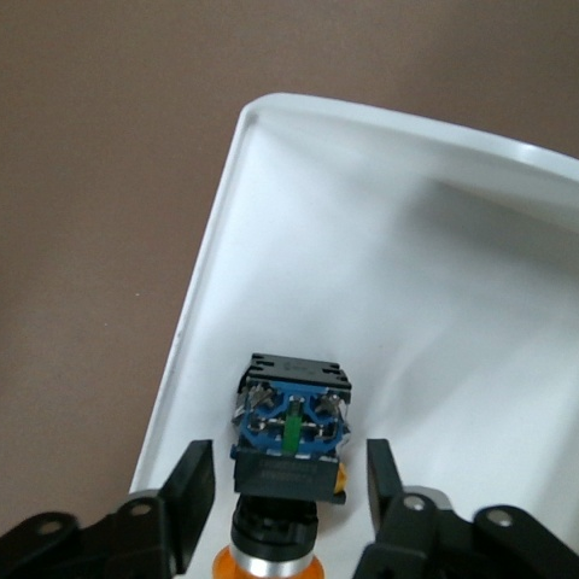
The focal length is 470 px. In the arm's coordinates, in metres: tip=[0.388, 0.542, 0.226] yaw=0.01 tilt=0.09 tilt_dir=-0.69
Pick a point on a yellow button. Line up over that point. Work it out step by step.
Yellow button: at (290, 438)
Spot straight below the gripper: (289, 461)
Gap right in the picture ≈ 0.000 m
Gap up in the picture ≈ 0.016 m
Picture right, in the arm's axes = (cos(yaw), sin(yaw)) = (cos(0.01), sin(0.01)) = (1.000, 0.010)
Picture up, in the arm's axes = (-sin(yaw), cos(yaw)) = (-0.010, 1.000)
Move = gap right × picture right + gap up × picture up = 0.000 × (1.000, 0.010) + 0.016 × (-0.010, 1.000) = (0.000, 0.016) m
Goal = tip + move = (0.388, 0.542) + (0.000, 0.016) = (0.388, 0.558) m
Distance to move = √(0.000² + 0.016²) = 0.016 m
Lined up before moving (within 0.02 m)? 0.016 < 0.02, so yes
